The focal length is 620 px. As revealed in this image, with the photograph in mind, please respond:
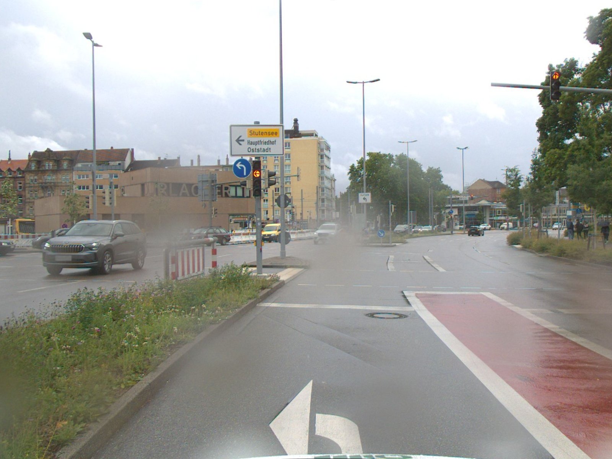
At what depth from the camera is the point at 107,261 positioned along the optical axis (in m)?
19.5

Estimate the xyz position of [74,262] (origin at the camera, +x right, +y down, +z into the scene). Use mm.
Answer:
(-7064, 953, 19160)

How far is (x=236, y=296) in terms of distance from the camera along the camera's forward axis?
420 inches

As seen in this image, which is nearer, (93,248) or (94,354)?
(94,354)

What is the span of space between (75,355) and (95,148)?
34.0 meters

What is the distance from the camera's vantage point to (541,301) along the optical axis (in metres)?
12.7

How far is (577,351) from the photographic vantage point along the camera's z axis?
7.63 m

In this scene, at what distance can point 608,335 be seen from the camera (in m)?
8.81

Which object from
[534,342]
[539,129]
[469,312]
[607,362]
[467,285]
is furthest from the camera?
[539,129]

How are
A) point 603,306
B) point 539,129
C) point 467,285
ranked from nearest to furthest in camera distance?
point 603,306 < point 467,285 < point 539,129

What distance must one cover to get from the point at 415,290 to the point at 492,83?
733cm

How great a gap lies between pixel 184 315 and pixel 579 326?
19.9 feet

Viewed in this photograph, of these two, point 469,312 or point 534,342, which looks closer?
point 534,342

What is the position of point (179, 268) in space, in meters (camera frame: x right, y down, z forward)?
(-2.59, 0.76, 12.80)

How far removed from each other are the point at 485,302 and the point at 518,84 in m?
8.59

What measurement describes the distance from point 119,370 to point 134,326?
144 centimetres

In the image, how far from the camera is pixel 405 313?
11.1 m

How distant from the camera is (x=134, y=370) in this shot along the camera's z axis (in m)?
5.95

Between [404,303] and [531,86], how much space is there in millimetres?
9277

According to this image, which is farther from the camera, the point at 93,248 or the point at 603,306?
the point at 93,248

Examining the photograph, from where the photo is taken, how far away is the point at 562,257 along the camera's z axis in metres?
29.4

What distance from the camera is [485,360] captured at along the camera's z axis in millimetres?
7142

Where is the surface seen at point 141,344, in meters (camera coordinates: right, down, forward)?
(-1.83, 1.22, 6.95)
